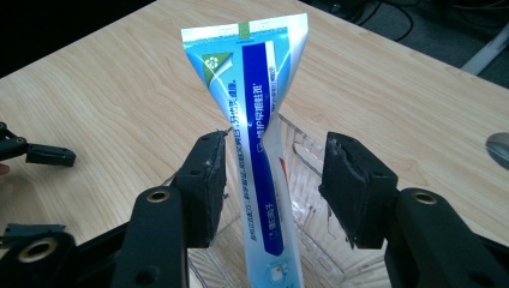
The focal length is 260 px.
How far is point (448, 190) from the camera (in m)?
0.238
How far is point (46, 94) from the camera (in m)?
0.347
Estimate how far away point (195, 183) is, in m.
0.075
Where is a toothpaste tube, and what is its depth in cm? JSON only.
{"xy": [244, 54], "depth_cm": 11.5}
